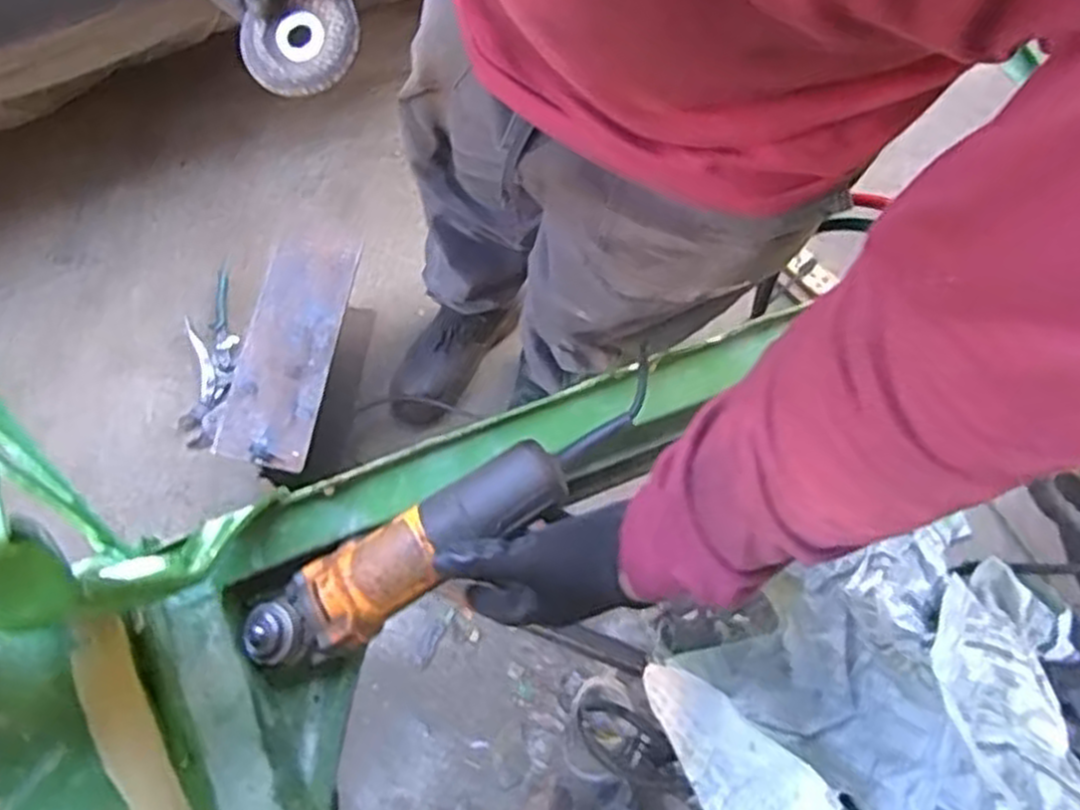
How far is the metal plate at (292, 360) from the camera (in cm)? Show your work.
Edge pixels: (326, 242), (264, 473)
True size ≈ 33.1 cm
Size in pixels = √((326 - 264)² + (473 - 242)²) = 239 px
Focal length ≈ 780 px
Depth = focal length × true size / size in pixels = 780 × 33.1 / 239 = 108.0 cm
